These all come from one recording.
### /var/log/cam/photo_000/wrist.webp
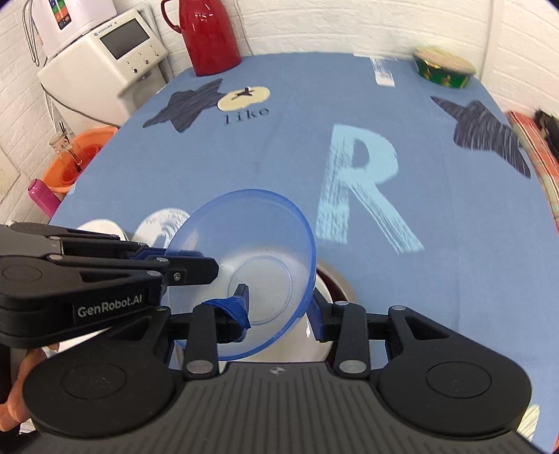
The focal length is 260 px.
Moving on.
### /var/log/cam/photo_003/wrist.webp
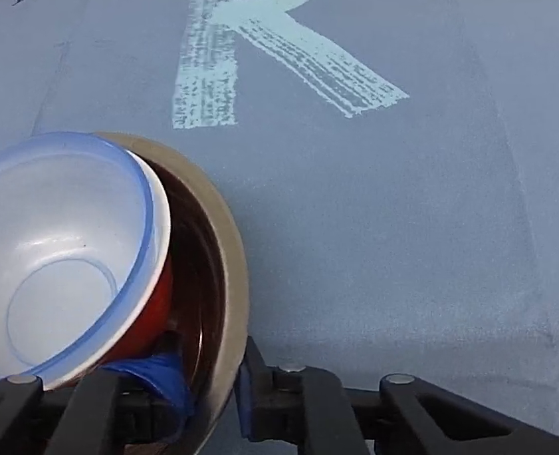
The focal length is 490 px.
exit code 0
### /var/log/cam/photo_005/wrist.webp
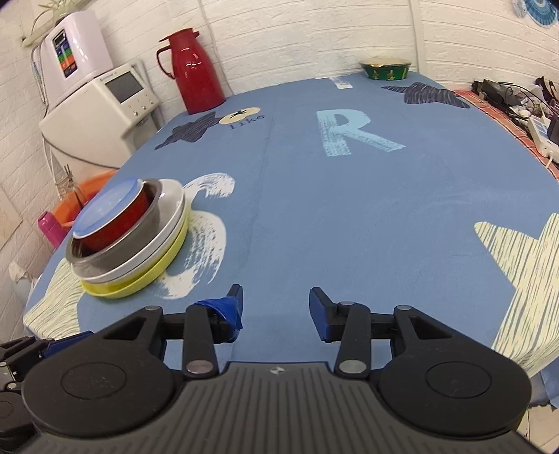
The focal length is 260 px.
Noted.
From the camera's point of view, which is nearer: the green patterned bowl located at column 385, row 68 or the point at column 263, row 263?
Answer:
point at column 263, row 263
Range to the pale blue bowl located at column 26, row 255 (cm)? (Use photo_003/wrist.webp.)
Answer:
15.4
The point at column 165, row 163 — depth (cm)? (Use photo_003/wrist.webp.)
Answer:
15.1
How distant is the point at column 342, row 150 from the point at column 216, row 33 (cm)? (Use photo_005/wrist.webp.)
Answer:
68.5
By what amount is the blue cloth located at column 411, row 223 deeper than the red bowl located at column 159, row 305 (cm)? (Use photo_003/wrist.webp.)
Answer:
6.8
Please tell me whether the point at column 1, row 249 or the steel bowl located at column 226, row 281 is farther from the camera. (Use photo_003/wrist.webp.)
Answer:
point at column 1, row 249
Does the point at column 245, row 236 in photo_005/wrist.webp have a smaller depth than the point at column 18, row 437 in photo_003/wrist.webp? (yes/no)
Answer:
No.
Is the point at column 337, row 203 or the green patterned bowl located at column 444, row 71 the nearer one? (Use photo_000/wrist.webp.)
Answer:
point at column 337, row 203
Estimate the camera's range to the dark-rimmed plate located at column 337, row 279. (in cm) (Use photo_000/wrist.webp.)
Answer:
19.1
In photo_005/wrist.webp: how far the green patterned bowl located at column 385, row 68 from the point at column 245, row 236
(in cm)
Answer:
63.7
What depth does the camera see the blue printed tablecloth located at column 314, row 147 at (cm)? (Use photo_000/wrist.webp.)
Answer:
34.8
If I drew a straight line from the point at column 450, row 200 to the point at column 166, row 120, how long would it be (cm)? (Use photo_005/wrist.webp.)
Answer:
99.8
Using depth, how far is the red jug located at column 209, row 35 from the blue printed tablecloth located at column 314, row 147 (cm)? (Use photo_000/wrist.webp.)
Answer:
47.0
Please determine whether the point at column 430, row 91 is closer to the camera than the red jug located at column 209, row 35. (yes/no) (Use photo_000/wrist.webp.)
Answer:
Yes.
